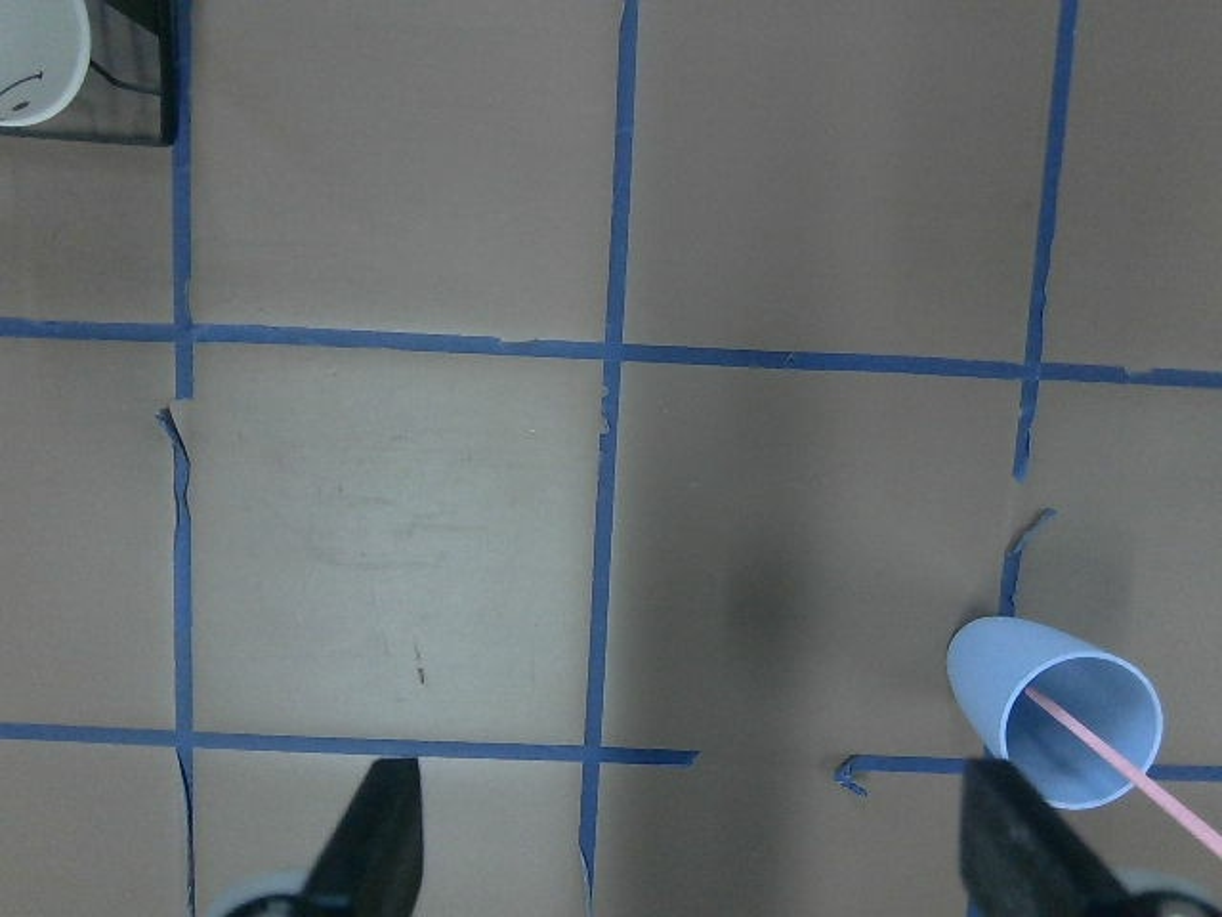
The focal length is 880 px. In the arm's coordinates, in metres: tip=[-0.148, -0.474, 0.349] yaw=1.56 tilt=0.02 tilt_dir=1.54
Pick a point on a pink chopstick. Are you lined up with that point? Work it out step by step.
Pink chopstick: pixel (1131, 772)
Spot straight below the gripper: (626, 496)
Offset right in the picture ≈ 0.220 m
Offset up in the picture ≈ -0.106 m
Picture right, in the arm's axes = (cos(yaw), sin(yaw)) = (cos(1.56), sin(1.56)) = (0.011, 1.000)
Picture up, in the arm's axes = (-sin(yaw), cos(yaw)) = (-1.000, 0.011)
Move = offset right * picture right + offset up * picture up = 0.220 * (0.011, 1.000) + (-0.106) * (-1.000, 0.011) = (0.108, 0.219) m
New position = tip + move = (-0.148, -0.474) + (0.108, 0.219) = (-0.040, -0.255) m
Distance to move = sqrt(0.108^2 + 0.219^2) = 0.244 m
Lined up (within 0.02 m)? 0.244 >= 0.02, so no
